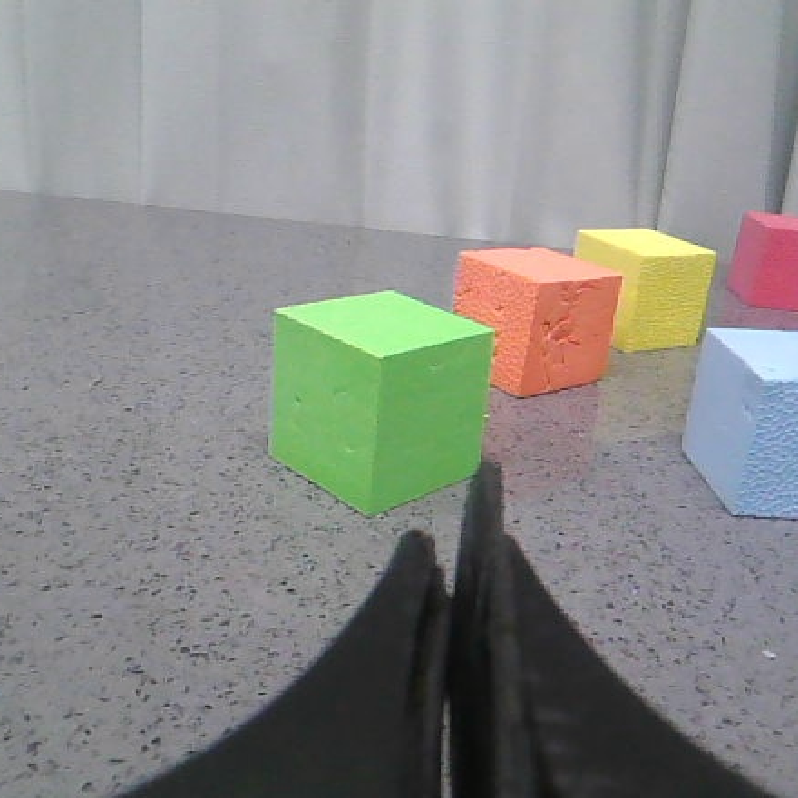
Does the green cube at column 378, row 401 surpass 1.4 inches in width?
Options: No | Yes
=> Yes
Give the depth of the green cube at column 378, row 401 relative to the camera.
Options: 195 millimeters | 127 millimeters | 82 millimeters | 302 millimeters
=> 302 millimeters
